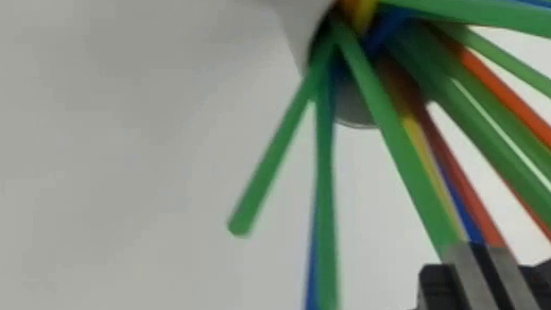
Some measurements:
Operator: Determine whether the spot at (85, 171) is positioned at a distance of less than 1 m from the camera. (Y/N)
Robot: Y
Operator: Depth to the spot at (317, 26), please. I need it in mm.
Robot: 336
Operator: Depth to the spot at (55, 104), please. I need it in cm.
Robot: 43.6
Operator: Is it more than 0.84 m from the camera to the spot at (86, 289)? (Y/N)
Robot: N
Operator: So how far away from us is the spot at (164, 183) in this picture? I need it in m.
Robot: 0.489
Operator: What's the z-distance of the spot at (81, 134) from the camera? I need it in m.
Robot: 0.452
